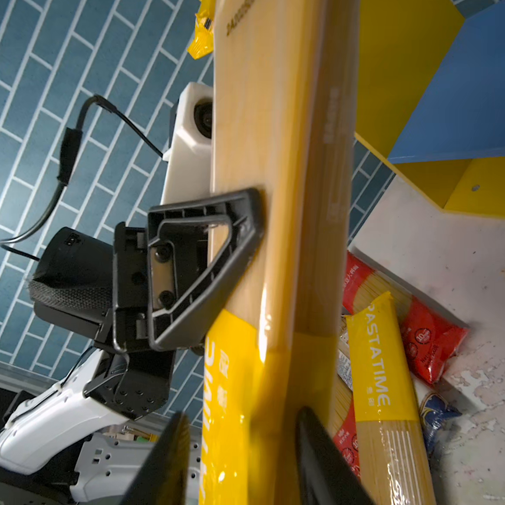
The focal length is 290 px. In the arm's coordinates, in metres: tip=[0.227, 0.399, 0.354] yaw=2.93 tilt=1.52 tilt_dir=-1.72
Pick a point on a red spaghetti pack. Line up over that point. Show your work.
Red spaghetti pack: pixel (432, 337)
Going straight down, the gripper lands at: (235, 425)
Error right in the image ≈ -0.004 m
Error up in the image ≈ 0.213 m
Image right, in the arm's axes = (cos(yaw), sin(yaw)) = (cos(2.93), sin(2.93)) = (-0.978, 0.210)
Image up, in the arm's axes = (-sin(yaw), cos(yaw)) = (-0.210, -0.978)
Move = error right * image right + error up * image up = -0.004 * (-0.978, 0.210) + 0.213 * (-0.210, -0.978) = (-0.041, -0.209) m
Target = tip + move = (0.227, 0.399) + (-0.041, -0.209) = (0.186, 0.190) m
Distance to move = sqrt((-0.041)^2 + (-0.209)^2) = 0.213 m
Lined up to begin with (within 0.02 m)? 0.213 >= 0.02, so no
